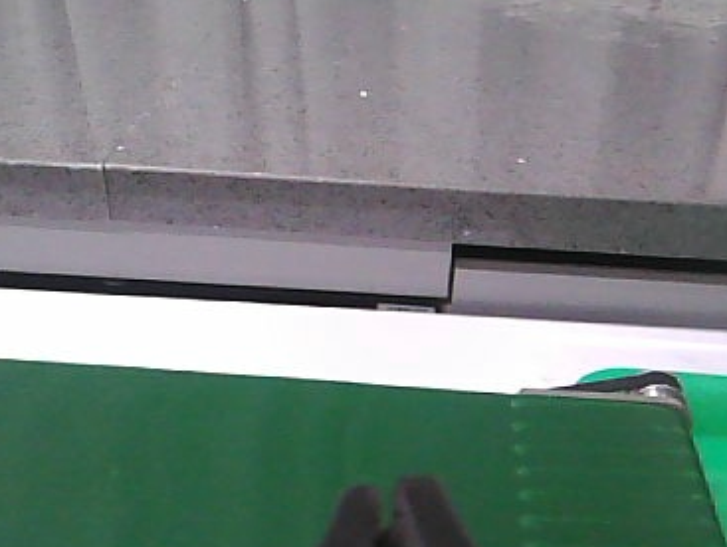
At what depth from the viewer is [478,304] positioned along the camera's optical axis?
65.5 centimetres

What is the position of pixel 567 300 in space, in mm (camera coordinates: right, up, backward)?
(136, -18, -647)

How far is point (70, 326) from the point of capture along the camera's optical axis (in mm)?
626

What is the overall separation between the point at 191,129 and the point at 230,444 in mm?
298

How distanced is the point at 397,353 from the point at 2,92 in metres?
0.344

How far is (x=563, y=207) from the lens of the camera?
1.943ft

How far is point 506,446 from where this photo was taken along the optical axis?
0.423 metres

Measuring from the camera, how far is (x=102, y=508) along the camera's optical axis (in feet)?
1.263

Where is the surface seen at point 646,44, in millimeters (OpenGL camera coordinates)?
(251, 202, -867)

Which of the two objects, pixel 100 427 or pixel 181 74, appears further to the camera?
pixel 181 74

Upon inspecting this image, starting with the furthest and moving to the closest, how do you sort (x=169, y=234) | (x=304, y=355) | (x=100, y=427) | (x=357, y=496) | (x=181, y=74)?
1. (x=181, y=74)
2. (x=169, y=234)
3. (x=304, y=355)
4. (x=100, y=427)
5. (x=357, y=496)

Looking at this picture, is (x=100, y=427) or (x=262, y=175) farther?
(x=262, y=175)

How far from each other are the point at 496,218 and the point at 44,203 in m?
0.282

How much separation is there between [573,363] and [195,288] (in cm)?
25.5

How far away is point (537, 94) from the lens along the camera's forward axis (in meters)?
0.746

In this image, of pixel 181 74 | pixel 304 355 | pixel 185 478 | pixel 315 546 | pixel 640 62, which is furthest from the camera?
pixel 640 62

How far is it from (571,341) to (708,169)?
143 mm

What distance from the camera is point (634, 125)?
0.694 meters

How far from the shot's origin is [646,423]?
440 millimetres

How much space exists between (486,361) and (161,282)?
0.226m

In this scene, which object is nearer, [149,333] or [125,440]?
[125,440]

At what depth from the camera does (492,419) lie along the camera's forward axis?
439mm

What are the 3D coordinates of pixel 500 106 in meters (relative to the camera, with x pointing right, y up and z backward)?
(0.101, 0.123, -0.721)
